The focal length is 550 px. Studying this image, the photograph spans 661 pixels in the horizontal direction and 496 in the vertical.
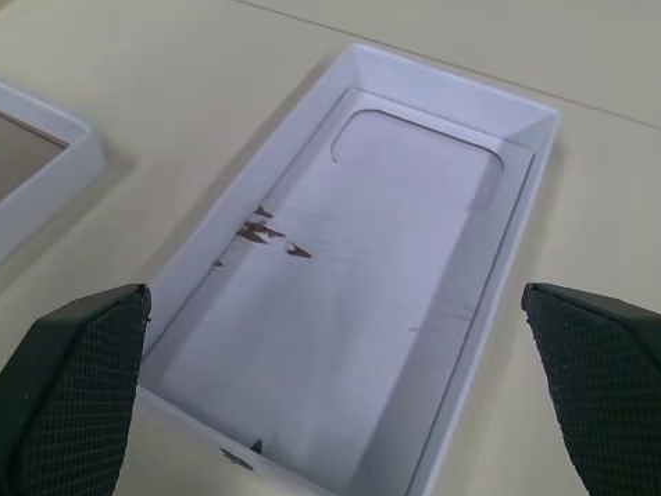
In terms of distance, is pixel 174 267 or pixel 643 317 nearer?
pixel 643 317

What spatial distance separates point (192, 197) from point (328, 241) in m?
0.06

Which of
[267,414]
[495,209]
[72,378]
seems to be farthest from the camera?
[495,209]

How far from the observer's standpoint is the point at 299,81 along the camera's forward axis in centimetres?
27.9

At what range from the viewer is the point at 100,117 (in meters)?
0.25

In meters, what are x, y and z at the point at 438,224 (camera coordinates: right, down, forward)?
(0.044, -0.010, 0.231)

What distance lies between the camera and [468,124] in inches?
10.65

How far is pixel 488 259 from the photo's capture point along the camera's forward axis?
220mm

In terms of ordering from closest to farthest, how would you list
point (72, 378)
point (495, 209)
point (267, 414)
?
point (72, 378)
point (267, 414)
point (495, 209)

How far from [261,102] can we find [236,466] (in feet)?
0.57

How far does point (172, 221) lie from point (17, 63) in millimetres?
139

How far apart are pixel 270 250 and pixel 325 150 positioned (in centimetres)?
6.2

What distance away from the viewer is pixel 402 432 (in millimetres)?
172

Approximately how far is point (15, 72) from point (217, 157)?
0.12m

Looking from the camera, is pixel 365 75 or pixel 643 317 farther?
pixel 365 75

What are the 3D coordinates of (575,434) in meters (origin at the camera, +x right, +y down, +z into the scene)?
(0.038, 0.029, 0.086)

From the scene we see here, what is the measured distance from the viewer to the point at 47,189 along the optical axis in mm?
211

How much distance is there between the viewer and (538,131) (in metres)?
0.26

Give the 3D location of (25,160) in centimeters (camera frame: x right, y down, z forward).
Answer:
(-13.3, -3.8, 22.9)

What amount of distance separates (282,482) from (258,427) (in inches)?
0.76

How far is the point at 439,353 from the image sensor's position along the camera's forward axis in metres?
0.19

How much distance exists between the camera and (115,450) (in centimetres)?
7.8
